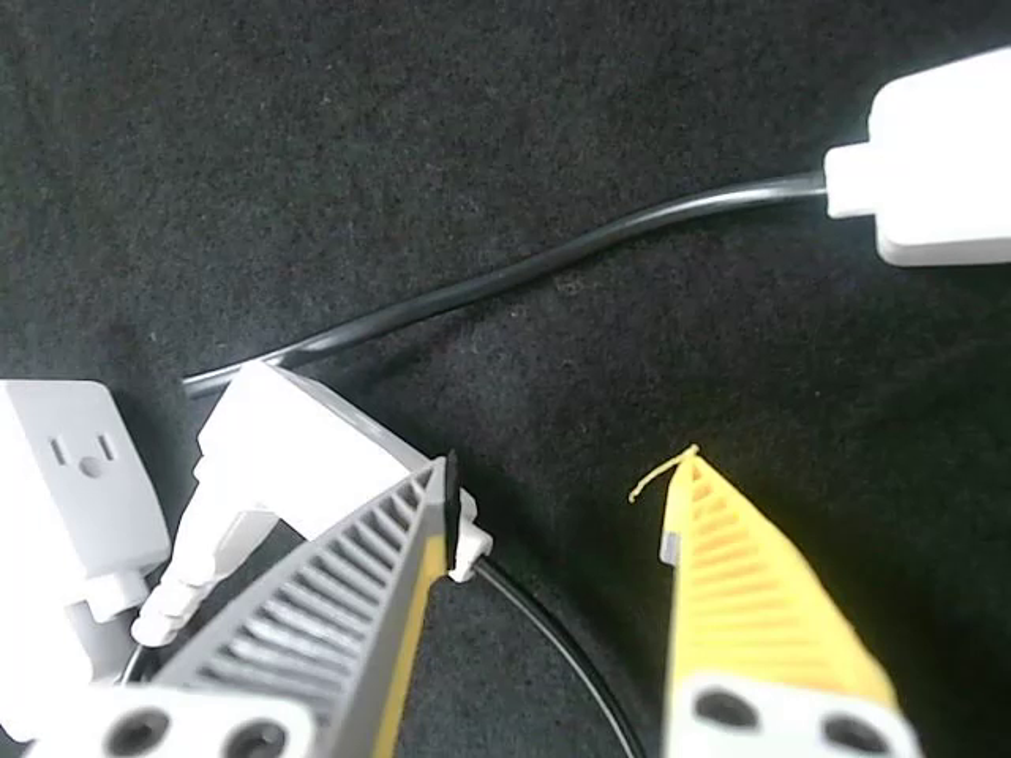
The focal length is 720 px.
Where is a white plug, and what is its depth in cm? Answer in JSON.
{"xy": [932, 169], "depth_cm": 11.2}
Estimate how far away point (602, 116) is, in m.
0.152
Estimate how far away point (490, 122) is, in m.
0.161
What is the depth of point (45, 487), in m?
0.156
